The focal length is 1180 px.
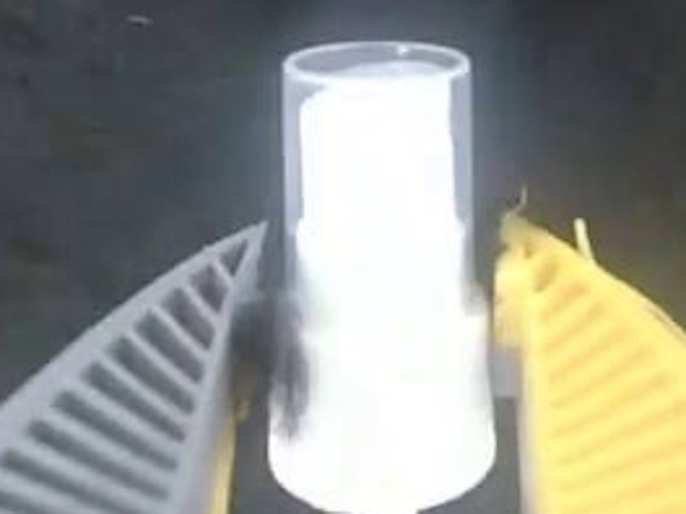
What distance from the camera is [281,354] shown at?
127mm

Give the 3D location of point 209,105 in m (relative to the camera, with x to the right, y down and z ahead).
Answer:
(-0.018, -0.020, 0.157)

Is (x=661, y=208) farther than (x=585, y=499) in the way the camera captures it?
Yes

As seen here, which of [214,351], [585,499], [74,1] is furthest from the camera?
[74,1]

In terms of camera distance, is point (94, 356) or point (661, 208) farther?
point (661, 208)

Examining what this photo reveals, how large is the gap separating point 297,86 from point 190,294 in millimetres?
24

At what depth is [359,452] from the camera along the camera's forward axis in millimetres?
124

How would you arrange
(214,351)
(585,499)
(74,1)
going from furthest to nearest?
(74,1) > (214,351) > (585,499)

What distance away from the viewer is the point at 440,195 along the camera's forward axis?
0.120m

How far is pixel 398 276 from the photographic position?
0.393ft

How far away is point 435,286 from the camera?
0.398ft

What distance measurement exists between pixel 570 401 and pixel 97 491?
0.040 m

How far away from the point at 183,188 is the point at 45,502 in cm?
6.9

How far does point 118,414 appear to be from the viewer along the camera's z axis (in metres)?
0.107

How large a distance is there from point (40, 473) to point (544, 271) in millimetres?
54

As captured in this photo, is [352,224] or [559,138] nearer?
[352,224]

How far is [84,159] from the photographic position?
0.159m

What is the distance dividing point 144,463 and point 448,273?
3.7 cm

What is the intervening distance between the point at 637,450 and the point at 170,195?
0.082m

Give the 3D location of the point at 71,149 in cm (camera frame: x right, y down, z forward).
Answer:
(-3.6, -1.4, 15.9)

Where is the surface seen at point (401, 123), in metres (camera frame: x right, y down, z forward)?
(0.006, -0.013, 0.117)

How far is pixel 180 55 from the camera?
15.4 cm

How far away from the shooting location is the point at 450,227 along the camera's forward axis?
122 mm
